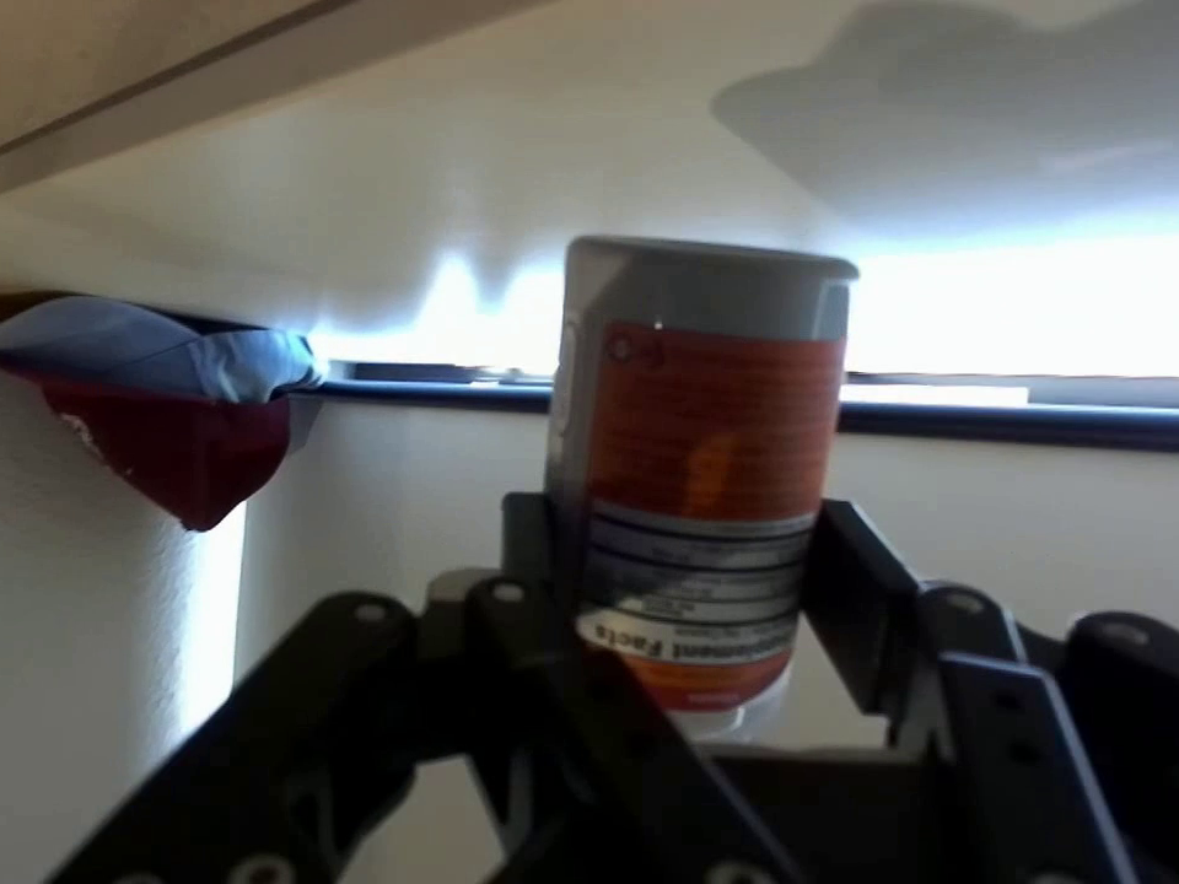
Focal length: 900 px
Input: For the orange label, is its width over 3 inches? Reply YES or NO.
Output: NO
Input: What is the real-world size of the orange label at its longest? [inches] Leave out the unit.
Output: 2.4
